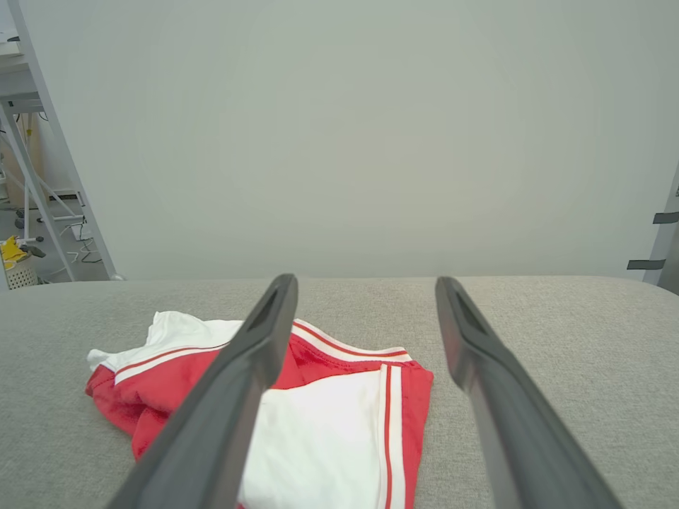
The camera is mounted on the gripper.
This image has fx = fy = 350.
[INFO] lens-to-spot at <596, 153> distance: 21.7 in.
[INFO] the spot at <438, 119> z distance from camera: 22.8 in.
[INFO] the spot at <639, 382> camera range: 10.7 in.
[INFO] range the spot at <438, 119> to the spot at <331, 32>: 8.9 in.
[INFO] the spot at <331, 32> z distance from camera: 21.8 in.
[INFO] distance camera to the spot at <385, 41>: 21.4 in.
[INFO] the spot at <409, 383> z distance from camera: 10.4 in.
